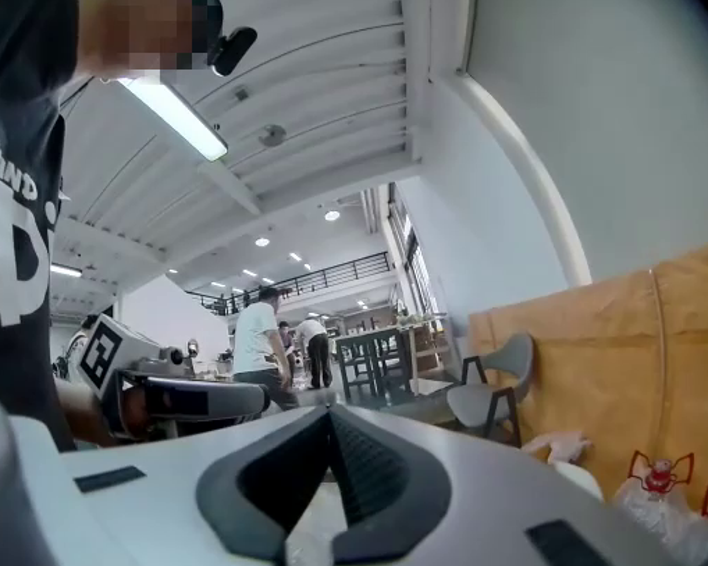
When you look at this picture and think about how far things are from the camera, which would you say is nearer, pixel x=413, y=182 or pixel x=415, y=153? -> pixel x=415, y=153
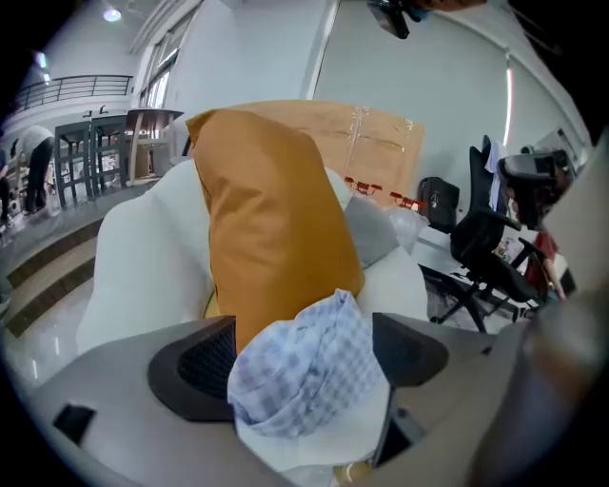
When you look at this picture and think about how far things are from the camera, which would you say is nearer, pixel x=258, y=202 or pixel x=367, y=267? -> pixel x=258, y=202
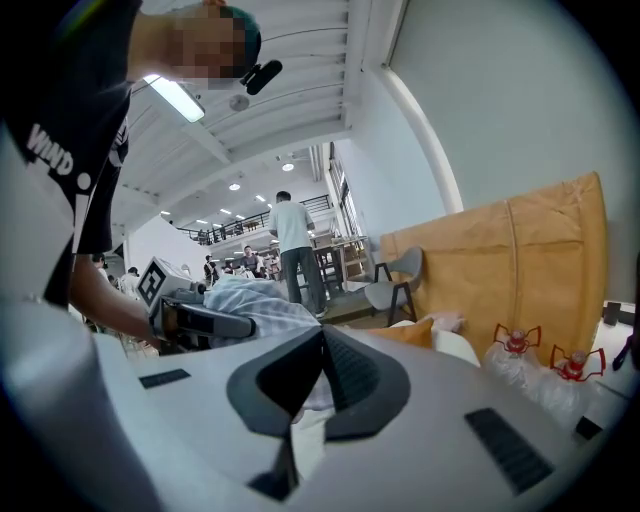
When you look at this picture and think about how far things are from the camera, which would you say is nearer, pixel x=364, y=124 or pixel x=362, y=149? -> pixel x=364, y=124
